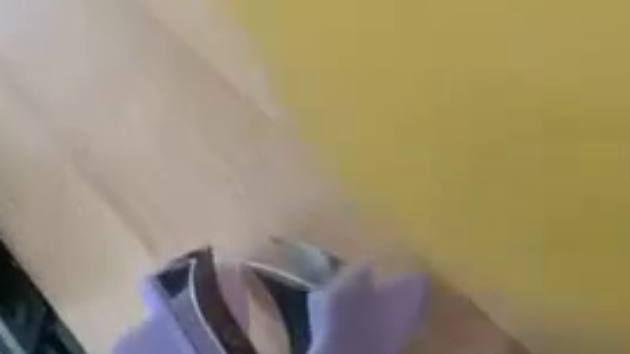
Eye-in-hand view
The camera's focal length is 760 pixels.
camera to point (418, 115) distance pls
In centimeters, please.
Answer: 11.4 centimeters.
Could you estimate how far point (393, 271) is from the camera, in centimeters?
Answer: 12.3 centimeters.
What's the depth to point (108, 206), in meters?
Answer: 0.172 meters.
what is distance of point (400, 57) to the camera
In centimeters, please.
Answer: 11.4 centimeters.
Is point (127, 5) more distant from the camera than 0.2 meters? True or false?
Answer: False.
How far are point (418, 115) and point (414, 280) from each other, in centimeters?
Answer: 2.6 centimeters.
